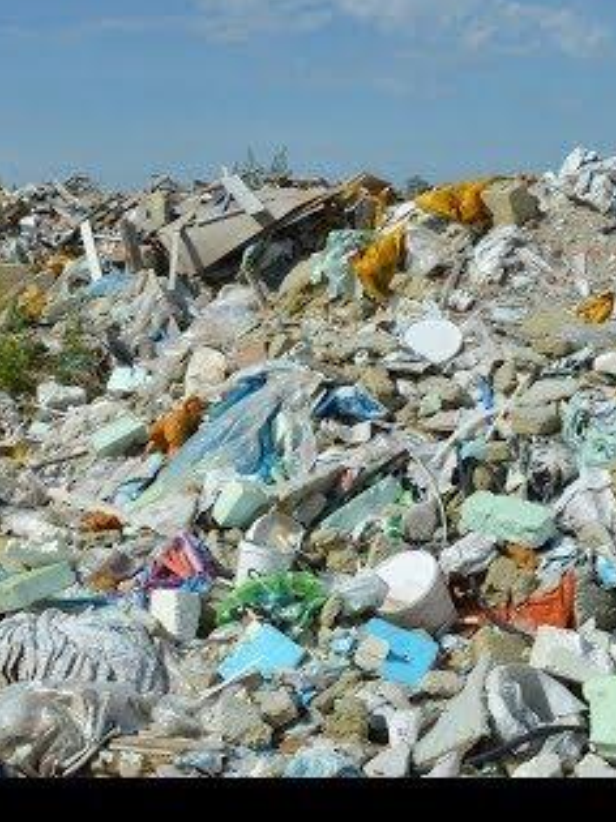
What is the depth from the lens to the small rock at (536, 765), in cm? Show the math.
Edge pixels: (510, 770), (561, 764)
Real size parallel to the image plane ≈ 18.2 cm
Size in the image = √((561 − 510)² + (770 − 764)²) = 51 px
Focal length ≈ 1300 px
Depth = focal length × real size / size in the image = 1300 × 18.2 / 51 = 463.9 cm
